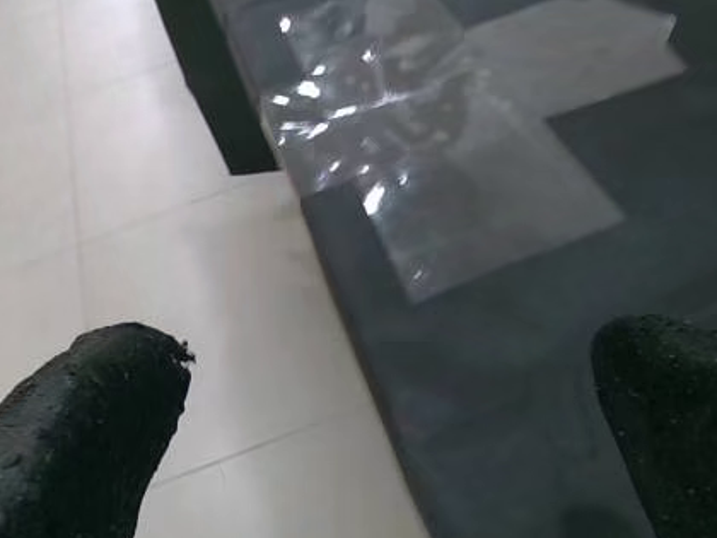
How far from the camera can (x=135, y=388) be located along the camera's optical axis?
85 mm

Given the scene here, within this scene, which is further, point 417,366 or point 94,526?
point 417,366

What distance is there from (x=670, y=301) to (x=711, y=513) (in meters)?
0.115

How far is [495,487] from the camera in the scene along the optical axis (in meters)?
0.149

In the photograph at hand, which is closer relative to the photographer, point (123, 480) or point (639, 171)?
point (123, 480)

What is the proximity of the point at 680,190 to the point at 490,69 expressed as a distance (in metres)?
0.090

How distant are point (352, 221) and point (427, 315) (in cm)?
4.7

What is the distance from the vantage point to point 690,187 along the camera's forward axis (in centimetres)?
20.5

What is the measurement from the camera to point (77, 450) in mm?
69

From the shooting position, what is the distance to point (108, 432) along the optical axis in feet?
0.250

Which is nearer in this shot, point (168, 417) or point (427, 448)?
point (168, 417)

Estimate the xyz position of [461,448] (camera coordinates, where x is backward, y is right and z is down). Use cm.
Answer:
(-16.0, 2.4, 4.1)

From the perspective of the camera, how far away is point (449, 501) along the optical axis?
15.0 cm

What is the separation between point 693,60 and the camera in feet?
0.793

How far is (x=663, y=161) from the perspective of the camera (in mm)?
214

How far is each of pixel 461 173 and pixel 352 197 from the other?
3.7 centimetres

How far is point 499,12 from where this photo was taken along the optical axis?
290 mm

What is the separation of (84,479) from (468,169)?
0.181 m

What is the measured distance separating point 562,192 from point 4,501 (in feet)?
0.612

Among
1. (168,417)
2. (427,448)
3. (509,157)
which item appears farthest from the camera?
(509,157)

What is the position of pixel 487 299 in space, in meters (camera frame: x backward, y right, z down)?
(-0.194, 0.035, 0.009)

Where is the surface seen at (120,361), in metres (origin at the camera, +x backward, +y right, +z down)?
(-0.084, -0.029, 0.011)

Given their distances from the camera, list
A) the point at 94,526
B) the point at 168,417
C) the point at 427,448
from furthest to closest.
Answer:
1. the point at 427,448
2. the point at 168,417
3. the point at 94,526
